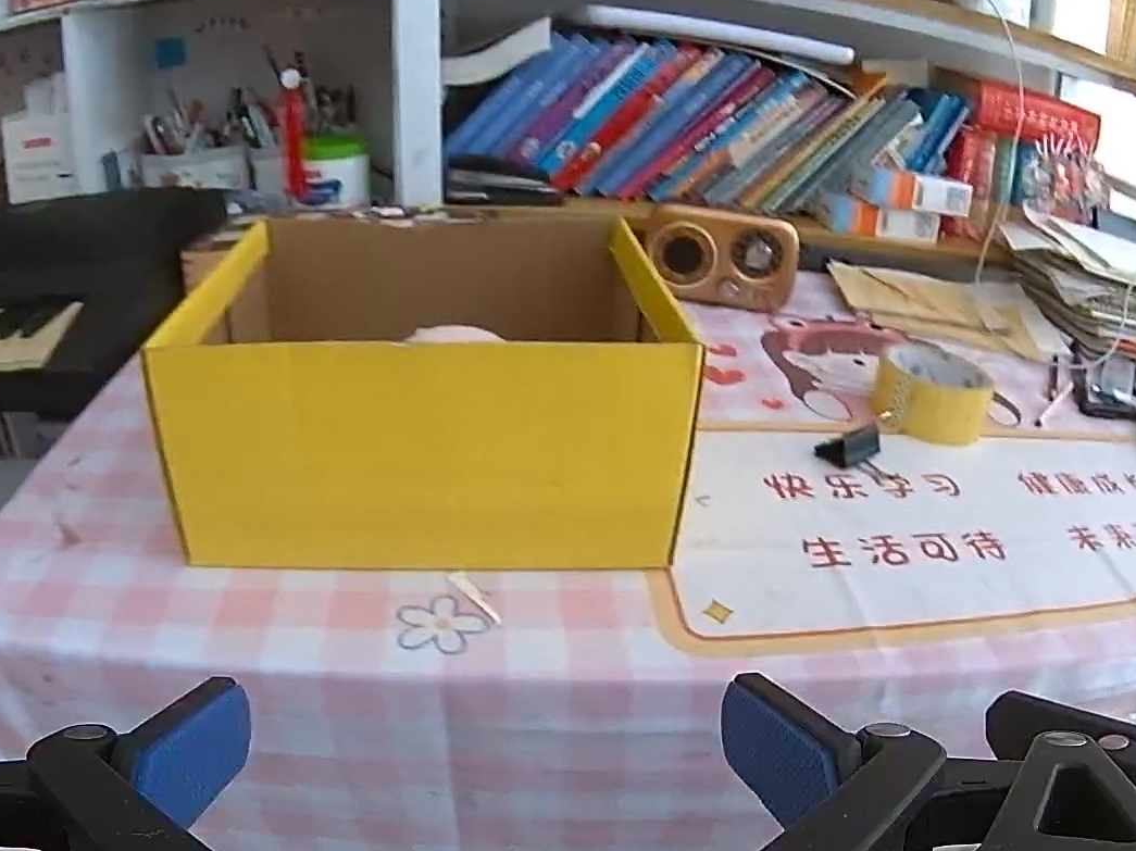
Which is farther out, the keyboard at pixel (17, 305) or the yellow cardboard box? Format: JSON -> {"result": "keyboard"}
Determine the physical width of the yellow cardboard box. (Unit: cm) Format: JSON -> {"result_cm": 23.3}
